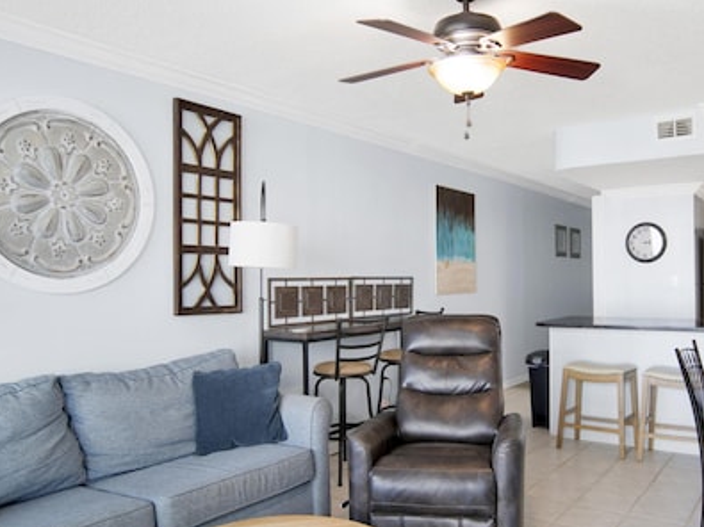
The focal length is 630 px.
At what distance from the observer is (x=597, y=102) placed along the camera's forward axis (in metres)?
4.10

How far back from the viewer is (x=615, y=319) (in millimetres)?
5299

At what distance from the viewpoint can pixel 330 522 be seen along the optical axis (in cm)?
228

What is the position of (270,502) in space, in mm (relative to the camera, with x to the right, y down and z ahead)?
(-377, 1124, 2994)

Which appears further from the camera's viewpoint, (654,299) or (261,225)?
(654,299)

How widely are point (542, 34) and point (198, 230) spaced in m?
2.40

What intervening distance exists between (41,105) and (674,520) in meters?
3.82

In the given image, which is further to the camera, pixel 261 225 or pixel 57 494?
pixel 261 225

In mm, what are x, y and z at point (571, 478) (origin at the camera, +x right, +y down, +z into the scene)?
(1409, 1381, 3903)

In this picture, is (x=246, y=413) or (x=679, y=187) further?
(x=679, y=187)

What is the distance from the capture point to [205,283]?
3.95 meters

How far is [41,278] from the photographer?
10.6 feet

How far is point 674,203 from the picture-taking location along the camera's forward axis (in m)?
5.49

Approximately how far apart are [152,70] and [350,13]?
1327mm

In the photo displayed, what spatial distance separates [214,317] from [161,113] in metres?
1.24

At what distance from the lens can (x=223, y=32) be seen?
322 centimetres

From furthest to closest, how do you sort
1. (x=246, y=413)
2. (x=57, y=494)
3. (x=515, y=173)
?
(x=515, y=173) > (x=246, y=413) > (x=57, y=494)

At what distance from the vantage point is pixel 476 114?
14.9ft

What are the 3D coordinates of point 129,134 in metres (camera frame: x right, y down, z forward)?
(-1.19, -0.70, 3.60)

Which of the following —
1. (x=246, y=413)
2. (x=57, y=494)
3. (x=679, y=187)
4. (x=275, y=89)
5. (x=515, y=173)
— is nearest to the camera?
(x=57, y=494)

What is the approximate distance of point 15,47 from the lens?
3.19m

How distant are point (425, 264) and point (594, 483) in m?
2.61

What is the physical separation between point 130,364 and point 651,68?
3325 mm
